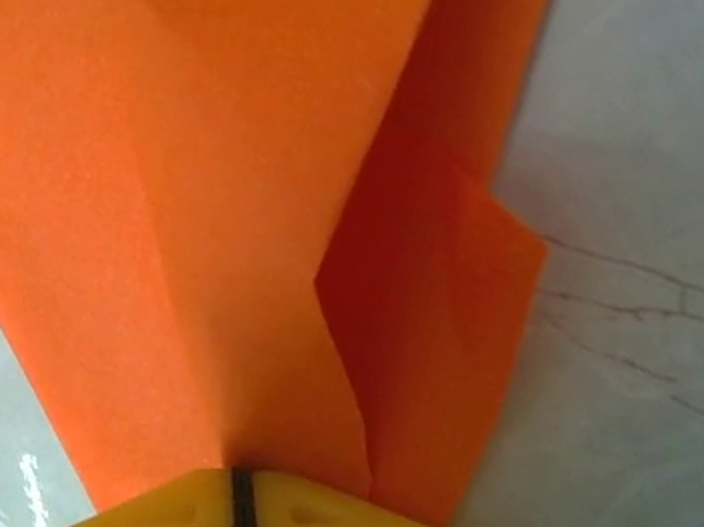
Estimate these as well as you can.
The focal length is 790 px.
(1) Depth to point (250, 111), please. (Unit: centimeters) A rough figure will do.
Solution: 7cm
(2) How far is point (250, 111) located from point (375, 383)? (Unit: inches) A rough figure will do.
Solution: 1in
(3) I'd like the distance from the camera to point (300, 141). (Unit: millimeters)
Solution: 73mm
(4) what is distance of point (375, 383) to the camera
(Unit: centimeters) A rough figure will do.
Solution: 8cm
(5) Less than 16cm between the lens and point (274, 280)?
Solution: yes
